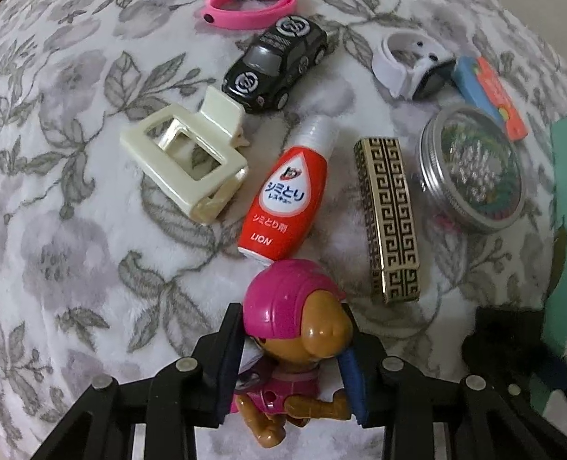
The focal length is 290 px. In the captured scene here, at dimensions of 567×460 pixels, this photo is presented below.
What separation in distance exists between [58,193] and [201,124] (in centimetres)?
10.0

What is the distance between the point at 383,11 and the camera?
0.553 ft

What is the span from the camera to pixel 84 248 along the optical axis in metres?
0.12

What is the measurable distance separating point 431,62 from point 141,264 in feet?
0.62

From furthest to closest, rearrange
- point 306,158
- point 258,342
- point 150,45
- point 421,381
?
point 150,45 → point 306,158 → point 258,342 → point 421,381

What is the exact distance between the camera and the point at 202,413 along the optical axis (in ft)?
0.20

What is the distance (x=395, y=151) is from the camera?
0.13 meters

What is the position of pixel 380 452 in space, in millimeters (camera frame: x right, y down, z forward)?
(54, 124, 116)

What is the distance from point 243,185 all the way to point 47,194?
123 millimetres

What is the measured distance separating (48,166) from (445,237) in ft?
0.79

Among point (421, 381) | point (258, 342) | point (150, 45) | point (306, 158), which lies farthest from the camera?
point (150, 45)

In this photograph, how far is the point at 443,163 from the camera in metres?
0.11

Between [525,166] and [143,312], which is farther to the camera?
[525,166]

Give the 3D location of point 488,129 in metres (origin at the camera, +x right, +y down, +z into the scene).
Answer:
(0.112, -0.056, 0.119)

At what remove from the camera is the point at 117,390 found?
6.2 centimetres

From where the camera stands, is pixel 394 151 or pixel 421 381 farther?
pixel 394 151

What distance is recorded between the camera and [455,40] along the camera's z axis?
0.560 feet

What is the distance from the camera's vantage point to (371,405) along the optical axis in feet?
0.21

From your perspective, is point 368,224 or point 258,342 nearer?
point 258,342

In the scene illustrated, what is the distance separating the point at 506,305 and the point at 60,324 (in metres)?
0.27

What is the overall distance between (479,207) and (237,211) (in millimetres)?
118

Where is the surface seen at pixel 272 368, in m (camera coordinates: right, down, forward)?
(-0.004, 0.052, 0.098)

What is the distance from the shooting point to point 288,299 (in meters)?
0.09
